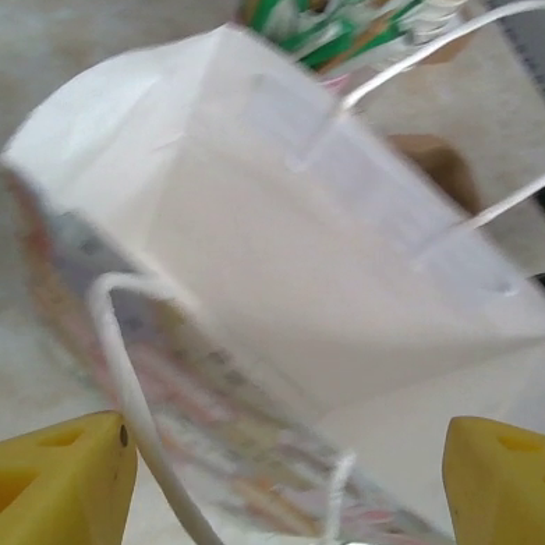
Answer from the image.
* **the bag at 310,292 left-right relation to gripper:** right
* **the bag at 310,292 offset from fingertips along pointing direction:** 22.1 centimetres
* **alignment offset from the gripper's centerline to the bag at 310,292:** right 1.2 centimetres, down 10.5 centimetres
